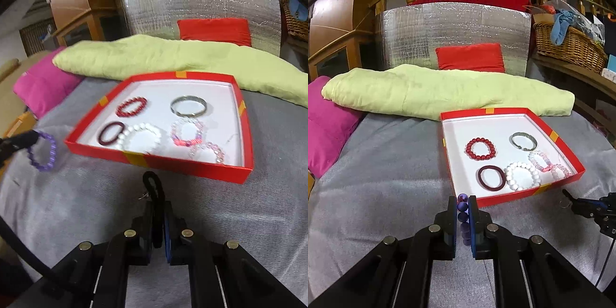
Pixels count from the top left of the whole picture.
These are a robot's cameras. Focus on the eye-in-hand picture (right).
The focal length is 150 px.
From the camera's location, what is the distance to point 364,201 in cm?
20.0

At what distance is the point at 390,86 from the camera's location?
1.059 ft

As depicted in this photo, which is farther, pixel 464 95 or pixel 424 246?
pixel 464 95

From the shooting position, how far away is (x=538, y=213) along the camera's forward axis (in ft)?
0.619

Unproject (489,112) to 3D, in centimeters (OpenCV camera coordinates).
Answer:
(7.8, -11.9, 39.4)

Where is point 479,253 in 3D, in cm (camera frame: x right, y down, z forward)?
(1.0, 5.3, 6.4)

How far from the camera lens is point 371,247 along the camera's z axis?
14.2 cm

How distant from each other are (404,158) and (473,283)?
25.2cm

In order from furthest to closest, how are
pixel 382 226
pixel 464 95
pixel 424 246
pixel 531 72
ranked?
pixel 531 72 → pixel 464 95 → pixel 382 226 → pixel 424 246

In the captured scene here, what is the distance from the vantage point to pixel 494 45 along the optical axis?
0.729m

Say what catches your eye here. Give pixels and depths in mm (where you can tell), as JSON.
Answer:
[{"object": "purple bead bracelet", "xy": [463, 209]}, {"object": "magenta pillow", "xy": [311, 133]}, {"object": "wicker basket", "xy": [569, 45]}, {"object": "dark red band", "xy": [492, 177]}, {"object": "white bead bracelet", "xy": [522, 176]}, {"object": "green cushion", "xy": [437, 92], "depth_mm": 362}]

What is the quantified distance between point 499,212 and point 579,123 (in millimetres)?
539

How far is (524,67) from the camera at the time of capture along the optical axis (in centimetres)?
83.7

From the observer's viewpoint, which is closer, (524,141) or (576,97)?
(524,141)

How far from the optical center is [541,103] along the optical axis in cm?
42.4

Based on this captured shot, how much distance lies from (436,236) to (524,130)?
1.146 feet

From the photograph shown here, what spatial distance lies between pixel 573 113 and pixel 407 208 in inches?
28.01

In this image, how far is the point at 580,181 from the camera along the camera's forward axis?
22.8cm
